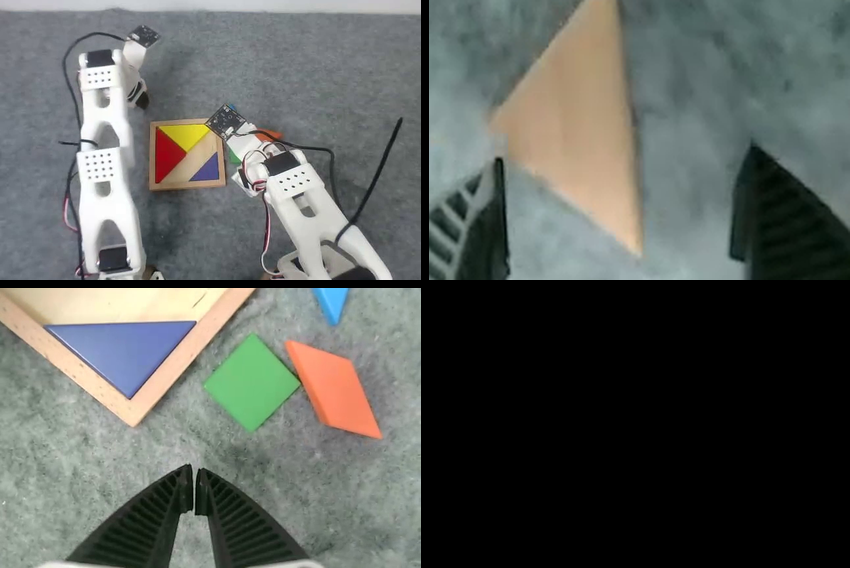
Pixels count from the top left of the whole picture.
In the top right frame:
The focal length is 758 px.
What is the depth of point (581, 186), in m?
0.14
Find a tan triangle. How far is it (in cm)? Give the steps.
Location: (574, 117)
Opposite edges: (489, 127), (631, 110)
Span in the image = √((631 - 489)² + (127 - 110)²) = 143 px
Actual span ≈ 2.7 cm
Depth = focal length × actual span / span in the image = 758 × 2.7 / 143 = 14.3 cm
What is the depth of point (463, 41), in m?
0.14
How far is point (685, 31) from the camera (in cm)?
13.3
